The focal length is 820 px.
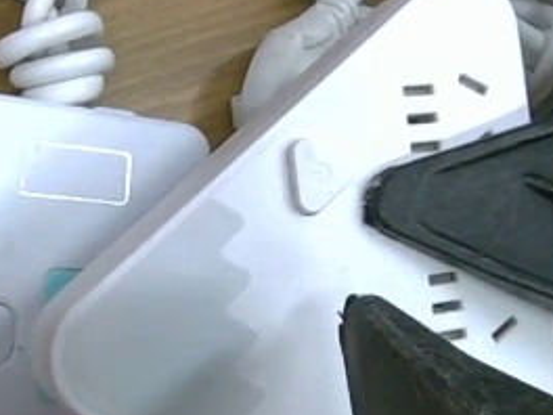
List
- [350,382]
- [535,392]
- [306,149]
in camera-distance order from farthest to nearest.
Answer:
[306,149] > [350,382] > [535,392]

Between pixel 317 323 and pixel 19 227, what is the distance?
7.7 centimetres

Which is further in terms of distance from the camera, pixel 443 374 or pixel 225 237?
pixel 225 237

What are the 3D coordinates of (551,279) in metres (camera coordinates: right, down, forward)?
(0.058, 0.015, 0.181)

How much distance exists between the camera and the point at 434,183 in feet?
0.58

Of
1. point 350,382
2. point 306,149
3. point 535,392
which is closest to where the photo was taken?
point 535,392

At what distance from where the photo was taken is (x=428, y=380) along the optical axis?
0.10 metres

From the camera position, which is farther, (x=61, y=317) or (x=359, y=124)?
(x=359, y=124)

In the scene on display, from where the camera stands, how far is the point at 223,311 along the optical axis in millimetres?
168

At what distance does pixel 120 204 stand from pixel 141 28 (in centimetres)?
7.3

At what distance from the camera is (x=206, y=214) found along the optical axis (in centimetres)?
16.8

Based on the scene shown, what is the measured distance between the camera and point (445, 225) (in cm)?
17.7

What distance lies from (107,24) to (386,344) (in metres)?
0.17

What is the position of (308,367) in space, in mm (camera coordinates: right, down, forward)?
(7, 34, 176)

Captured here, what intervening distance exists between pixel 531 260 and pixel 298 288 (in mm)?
50

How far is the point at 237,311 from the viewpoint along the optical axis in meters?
0.17

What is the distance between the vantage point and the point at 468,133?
0.614ft

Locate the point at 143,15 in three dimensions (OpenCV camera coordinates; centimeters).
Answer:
(-4.3, -6.1, 25.9)

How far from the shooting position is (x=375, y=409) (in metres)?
0.13

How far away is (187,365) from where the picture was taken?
0.541ft
